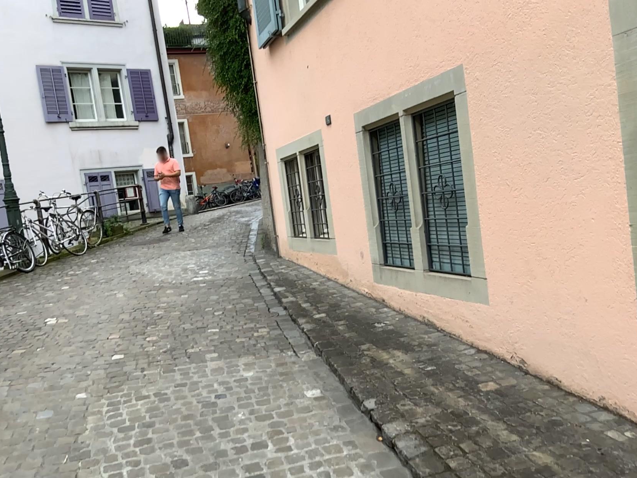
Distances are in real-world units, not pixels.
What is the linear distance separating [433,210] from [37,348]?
333 cm

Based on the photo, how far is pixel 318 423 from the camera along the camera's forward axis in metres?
3.22

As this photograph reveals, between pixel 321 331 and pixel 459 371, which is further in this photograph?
pixel 321 331

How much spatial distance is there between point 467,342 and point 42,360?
10.3ft

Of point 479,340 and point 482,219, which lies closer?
point 482,219

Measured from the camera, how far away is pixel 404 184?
450 centimetres

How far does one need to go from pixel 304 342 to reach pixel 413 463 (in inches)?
79.6

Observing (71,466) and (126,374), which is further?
(126,374)

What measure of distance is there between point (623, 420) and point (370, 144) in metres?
2.87

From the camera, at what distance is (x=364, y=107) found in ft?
15.7

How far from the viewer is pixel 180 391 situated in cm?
380

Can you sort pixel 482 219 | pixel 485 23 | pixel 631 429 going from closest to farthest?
pixel 631 429 → pixel 485 23 → pixel 482 219

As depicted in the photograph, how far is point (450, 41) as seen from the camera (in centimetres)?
357

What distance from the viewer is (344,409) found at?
11.1ft

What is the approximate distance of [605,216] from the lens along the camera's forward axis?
2.69 metres

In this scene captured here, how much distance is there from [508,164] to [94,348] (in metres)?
3.44

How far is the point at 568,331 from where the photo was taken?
3020 millimetres

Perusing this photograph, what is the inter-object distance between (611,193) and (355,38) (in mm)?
2684

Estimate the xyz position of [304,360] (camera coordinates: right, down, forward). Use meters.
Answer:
(-0.10, 0.84, 4.24)

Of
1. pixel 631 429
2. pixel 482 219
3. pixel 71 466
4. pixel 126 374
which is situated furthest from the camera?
pixel 126 374

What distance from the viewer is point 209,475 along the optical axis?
277cm

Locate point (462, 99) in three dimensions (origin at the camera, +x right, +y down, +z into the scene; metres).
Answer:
(0.83, -0.81, 3.57)

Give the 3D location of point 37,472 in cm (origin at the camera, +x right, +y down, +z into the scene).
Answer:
(-136, 113, 292)
